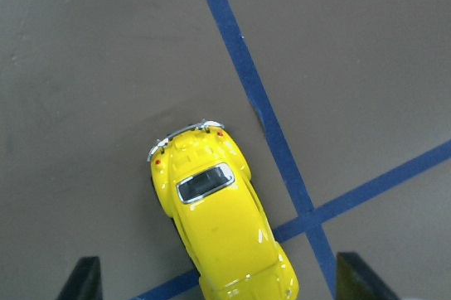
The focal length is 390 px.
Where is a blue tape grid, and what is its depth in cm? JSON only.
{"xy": [310, 220], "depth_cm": 21.1}
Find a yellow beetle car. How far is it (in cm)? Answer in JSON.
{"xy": [199, 167], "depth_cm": 17.3}
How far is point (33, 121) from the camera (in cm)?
18.9
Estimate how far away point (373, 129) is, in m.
0.207
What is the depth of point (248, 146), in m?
0.202
